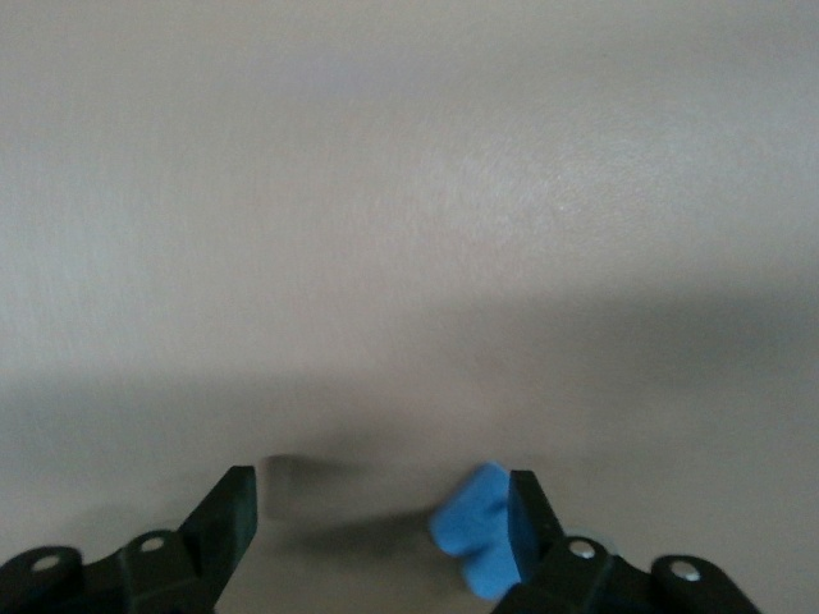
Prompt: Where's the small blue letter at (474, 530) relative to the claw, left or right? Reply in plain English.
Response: In this image, the small blue letter at (474, 530) sits on the gripper's right.

